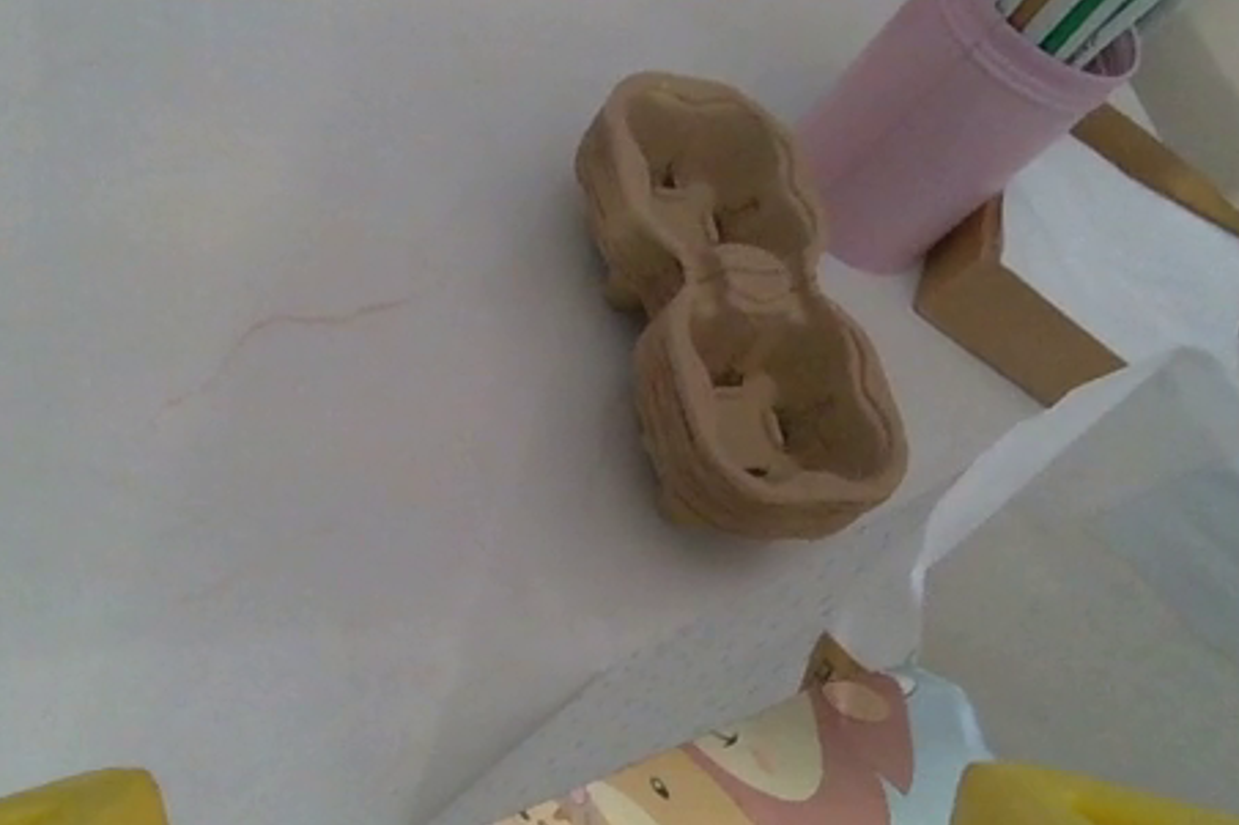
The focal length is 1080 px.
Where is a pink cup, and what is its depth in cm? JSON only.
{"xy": [952, 102], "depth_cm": 50.8}
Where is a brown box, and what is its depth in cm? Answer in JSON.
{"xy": [968, 294], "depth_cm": 57.9}
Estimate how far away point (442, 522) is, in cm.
42.9
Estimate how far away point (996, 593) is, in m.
0.266
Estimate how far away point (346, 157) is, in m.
0.494
